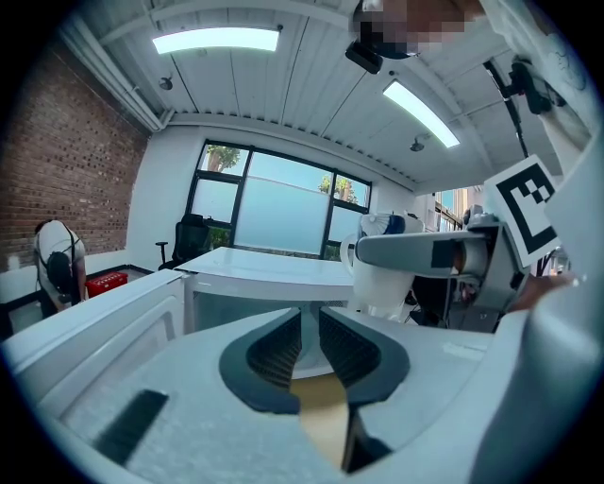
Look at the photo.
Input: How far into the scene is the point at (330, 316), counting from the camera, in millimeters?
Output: 93 millimeters
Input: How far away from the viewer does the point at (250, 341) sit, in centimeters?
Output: 6.2 centimeters
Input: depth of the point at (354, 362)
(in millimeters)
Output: 70 millimeters
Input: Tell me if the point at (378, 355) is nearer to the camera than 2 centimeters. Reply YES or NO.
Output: NO
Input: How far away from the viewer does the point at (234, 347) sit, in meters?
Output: 0.056 meters
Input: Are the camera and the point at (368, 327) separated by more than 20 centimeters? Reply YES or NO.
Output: NO
